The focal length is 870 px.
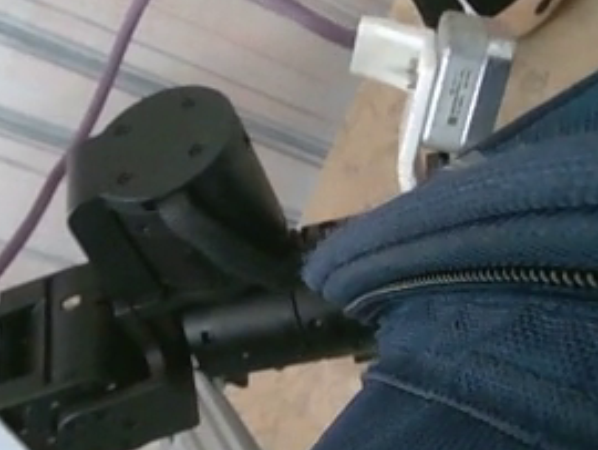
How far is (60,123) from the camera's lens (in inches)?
29.75

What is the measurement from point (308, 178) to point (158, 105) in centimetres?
55.0

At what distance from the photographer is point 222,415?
2.650ft

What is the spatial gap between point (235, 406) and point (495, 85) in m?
0.56

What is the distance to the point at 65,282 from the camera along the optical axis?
1.231 feet

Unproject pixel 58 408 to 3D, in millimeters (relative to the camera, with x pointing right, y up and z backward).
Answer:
(-96, -73, -340)

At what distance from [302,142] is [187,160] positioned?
22.09 inches

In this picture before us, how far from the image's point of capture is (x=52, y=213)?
77.8 cm

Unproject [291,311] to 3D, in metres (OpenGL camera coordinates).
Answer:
(-0.003, -0.033, -0.337)

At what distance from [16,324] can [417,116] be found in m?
0.19

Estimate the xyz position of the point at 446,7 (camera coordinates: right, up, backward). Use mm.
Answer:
(92, 136, -565)

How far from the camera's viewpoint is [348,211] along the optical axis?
732 millimetres

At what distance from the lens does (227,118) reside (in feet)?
1.00

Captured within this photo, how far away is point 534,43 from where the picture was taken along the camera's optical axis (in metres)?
0.60

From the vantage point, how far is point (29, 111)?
742mm

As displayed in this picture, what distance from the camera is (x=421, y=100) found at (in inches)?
12.15

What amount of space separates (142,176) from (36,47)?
0.48 meters
